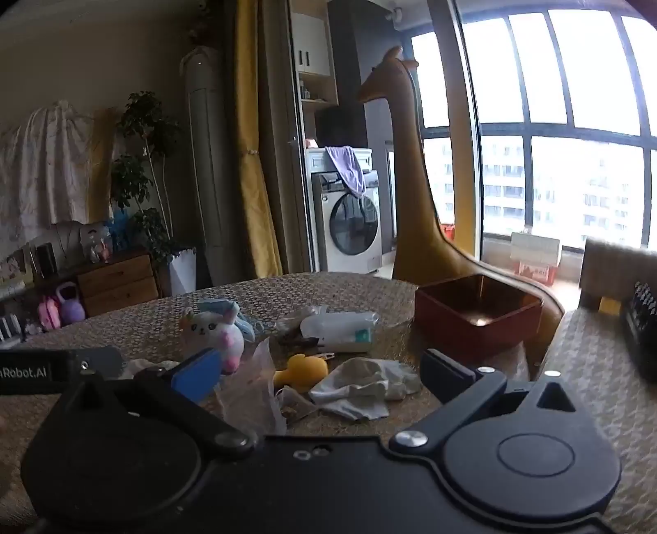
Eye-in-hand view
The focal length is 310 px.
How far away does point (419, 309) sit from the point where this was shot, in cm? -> about 52.0 cm
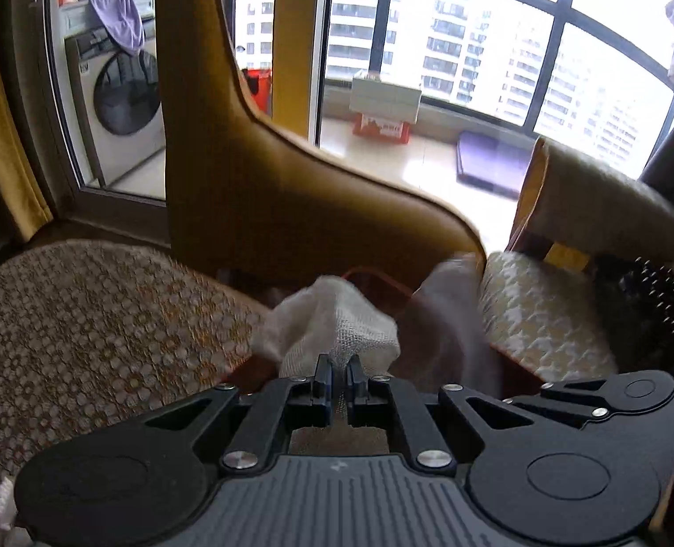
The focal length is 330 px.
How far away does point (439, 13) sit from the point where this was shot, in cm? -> about 145.8 cm
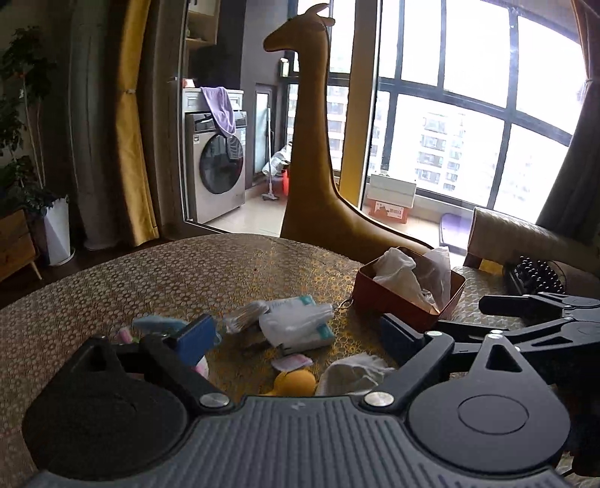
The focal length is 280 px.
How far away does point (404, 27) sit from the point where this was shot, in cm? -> about 177.2 cm
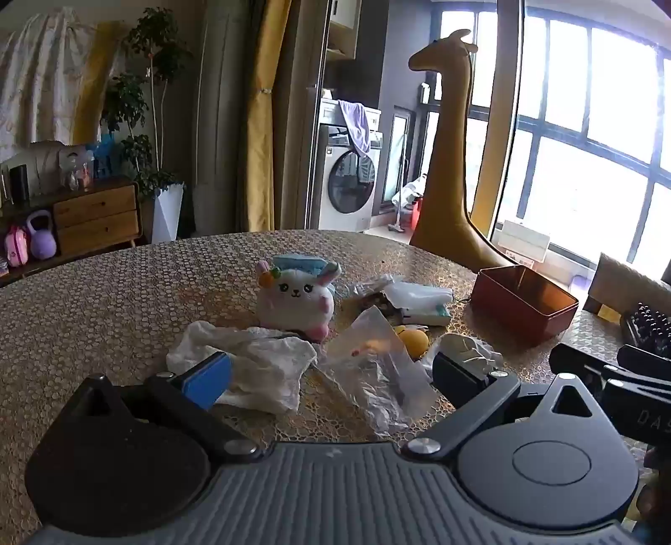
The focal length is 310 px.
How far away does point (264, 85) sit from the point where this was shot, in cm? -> about 148.9 cm
